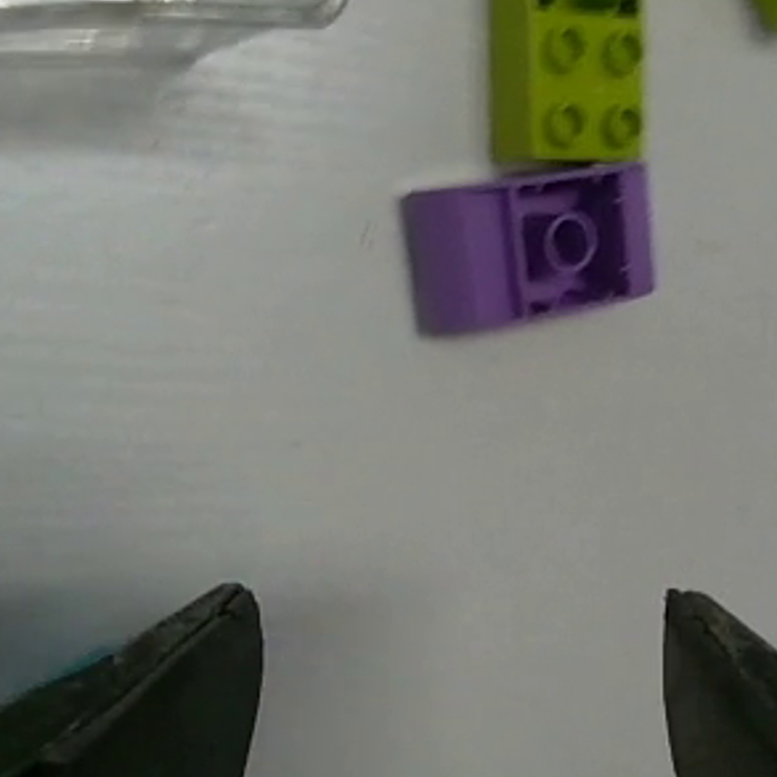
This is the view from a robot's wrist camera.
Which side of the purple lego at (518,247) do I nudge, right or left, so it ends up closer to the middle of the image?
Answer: Right.
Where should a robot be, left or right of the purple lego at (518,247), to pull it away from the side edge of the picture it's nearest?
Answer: Left.
